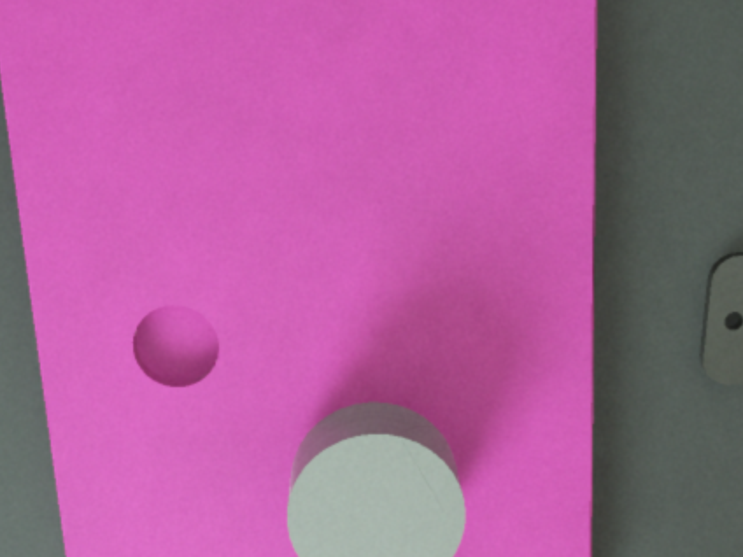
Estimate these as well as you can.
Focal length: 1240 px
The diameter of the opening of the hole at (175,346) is 0.7 inches.
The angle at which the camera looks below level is 76 degrees.
